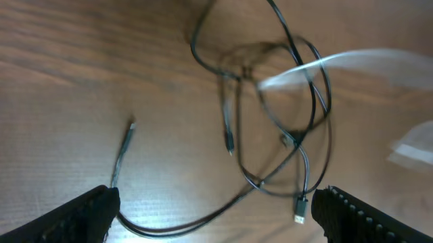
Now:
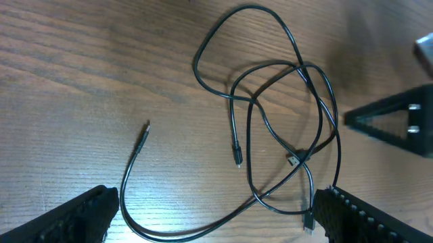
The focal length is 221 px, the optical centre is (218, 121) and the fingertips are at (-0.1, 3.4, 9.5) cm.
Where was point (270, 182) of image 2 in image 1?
[267, 167]
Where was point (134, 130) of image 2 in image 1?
[125, 121]
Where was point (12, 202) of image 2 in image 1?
[4, 198]
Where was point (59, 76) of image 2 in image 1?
[43, 67]
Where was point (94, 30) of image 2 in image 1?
[77, 16]
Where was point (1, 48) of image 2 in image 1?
out of view
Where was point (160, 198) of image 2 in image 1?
[155, 189]
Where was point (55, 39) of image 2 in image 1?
[37, 28]
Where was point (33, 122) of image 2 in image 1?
[19, 115]
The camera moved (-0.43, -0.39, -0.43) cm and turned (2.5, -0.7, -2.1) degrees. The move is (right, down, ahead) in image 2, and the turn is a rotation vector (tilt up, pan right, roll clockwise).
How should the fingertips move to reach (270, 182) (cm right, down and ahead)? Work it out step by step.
Same point in image 1: (267, 167)
Lens distortion: small
Corrected for the turn = (267, 167) rotated by (-2.5, 0.7, 2.1) degrees = (268, 179)
Shift in y = 179 − 182 = -3 px, too small to triangulate
Depth by eye ≈ 30.5 cm
Right of the camera = (x − centre x) × depth / focal length = (270 − 218) × 30.5 / 221 = 7.2 cm
Down from the camera = (y − centre y) × depth / focal length = (182 − 121) × 30.5 / 221 = 8.4 cm
Offset = (right, down, depth) − fingertips = (7.2, 8.4, 30.5) − (-0.1, 3.4, 9.5) = (7.3, 5.0, 21.0) cm
Between the fingers? no
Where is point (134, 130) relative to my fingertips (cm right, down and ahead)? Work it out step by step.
Same point in image 1: (125, 121)
Lens distortion: small
Corrected for the turn = (125, 121) rotated by (-2.5, 0.7, 2.1) degrees = (128, 127)
Shift in x = 128 − 134 = -6 px, too small to triangulate
Depth by eye ≈ 23.9 cm
Right of the camera = (x − centre x) × depth / focal length = (134 − 218) × 23.9 / 221 = -9.1 cm
Down from the camera = (y − centre y) × depth / focal length = (130 − 121) × 23.9 / 221 = 1.0 cm
Offset = (right, down, depth) − fingertips = (-9.1, 1.0, 23.9) − (-0.1, 3.4, 9.5) = (-9.0, -2.4, 14.4) cm
Between the fingers? no
